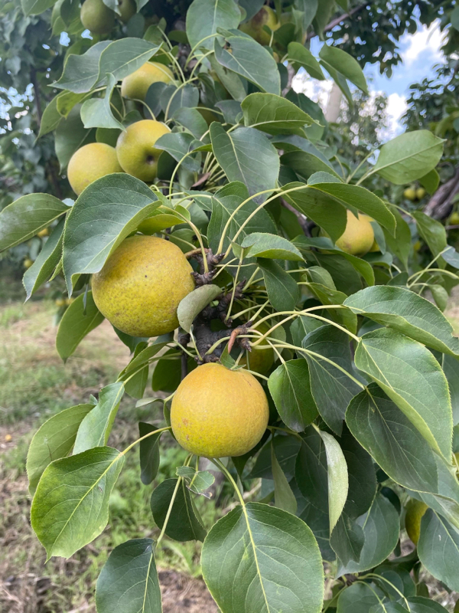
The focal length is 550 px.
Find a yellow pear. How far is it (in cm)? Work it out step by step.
Location: (143, 286)
Edges: (118, 329), (169, 241)
Size in the image = sqrt((169 - 118)**2 + (329 - 241)**2) = 102 px
True size ~ 7.8 cm
Depth = focal length * true size / size in the image = 550 * 7.8 / 102 = 42.1 cm
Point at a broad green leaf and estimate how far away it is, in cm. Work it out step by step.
Location: (410, 383)
Edges: (372, 332), (450, 457)
Size in the image = sqrt((450 - 372)**2 + (457 - 332)**2) = 147 px
True size ~ 9.8 cm
Depth = focal length * true size / size in the image = 550 * 9.8 / 147 = 36.7 cm
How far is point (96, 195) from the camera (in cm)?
40.9
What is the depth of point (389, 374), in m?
0.378
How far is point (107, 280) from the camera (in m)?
0.423
